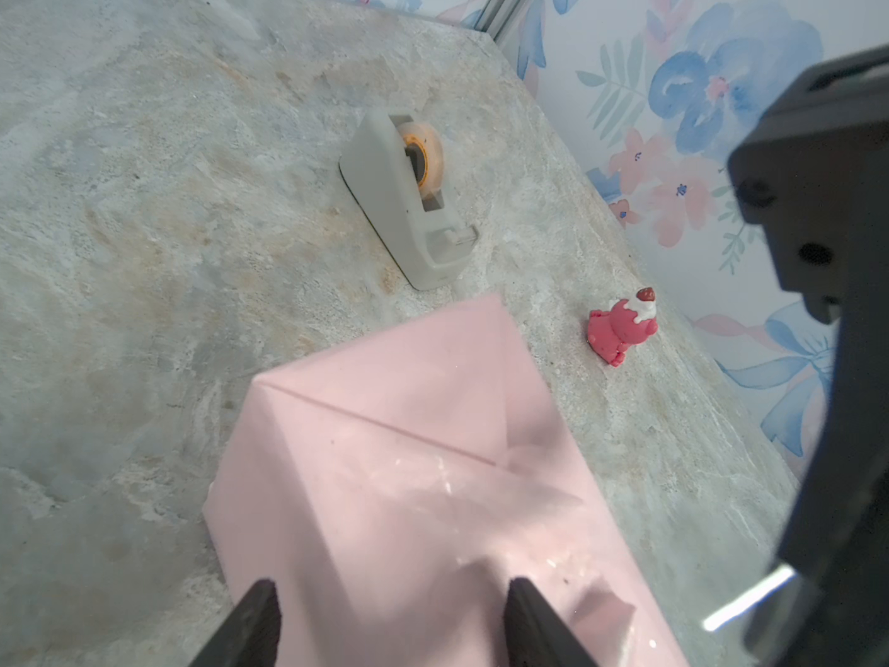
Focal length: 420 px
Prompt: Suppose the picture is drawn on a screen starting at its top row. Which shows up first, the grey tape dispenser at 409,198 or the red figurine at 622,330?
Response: the grey tape dispenser

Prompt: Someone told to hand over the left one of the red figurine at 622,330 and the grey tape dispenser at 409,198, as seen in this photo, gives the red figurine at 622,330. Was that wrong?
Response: yes

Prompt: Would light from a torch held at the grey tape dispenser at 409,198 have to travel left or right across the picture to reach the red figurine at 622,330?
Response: right

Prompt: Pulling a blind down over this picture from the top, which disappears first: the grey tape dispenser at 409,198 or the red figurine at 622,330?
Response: the grey tape dispenser

